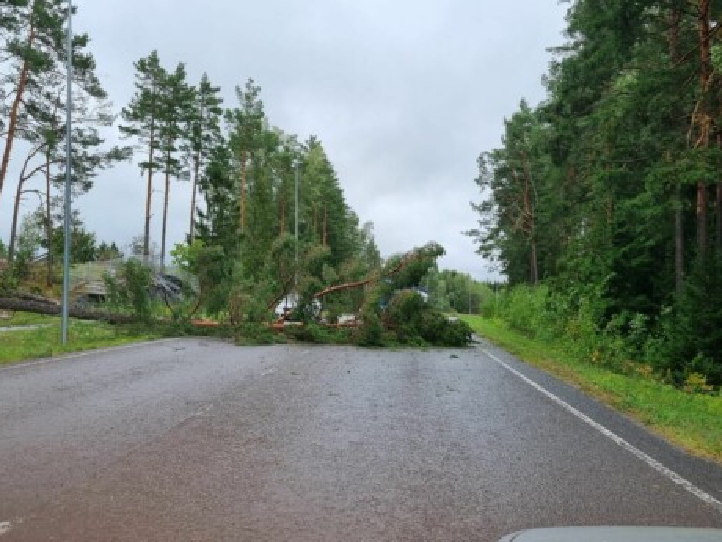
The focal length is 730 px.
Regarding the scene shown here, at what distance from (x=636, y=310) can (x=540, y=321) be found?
4582 mm

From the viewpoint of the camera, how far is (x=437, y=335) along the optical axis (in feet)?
79.4

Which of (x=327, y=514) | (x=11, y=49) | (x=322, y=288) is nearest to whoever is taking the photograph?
(x=327, y=514)

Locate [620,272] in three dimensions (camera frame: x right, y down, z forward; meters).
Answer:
(10.78, 0.07, 30.67)

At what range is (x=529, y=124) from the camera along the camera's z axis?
66.0 m

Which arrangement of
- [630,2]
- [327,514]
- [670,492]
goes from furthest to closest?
1. [630,2]
2. [670,492]
3. [327,514]

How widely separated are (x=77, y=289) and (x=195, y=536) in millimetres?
33586

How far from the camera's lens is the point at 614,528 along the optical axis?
10.5 ft

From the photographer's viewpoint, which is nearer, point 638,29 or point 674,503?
point 674,503

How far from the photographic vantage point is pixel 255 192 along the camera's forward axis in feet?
207

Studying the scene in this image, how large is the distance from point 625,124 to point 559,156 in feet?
42.0

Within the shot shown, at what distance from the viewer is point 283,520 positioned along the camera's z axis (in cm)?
519

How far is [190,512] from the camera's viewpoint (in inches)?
208

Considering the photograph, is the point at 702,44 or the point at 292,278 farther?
the point at 292,278

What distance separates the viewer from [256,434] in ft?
27.4

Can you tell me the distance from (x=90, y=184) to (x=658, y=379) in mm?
39634

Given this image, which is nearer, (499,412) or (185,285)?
(499,412)

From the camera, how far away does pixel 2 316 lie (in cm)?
3009

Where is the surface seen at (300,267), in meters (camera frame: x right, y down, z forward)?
(-2.12, -0.11, 25.28)

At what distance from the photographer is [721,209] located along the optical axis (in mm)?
23807

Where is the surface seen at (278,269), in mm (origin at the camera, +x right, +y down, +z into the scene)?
(-2950, -55, 25818)

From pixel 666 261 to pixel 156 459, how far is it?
89.6 ft

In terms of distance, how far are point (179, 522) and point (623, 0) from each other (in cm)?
1867
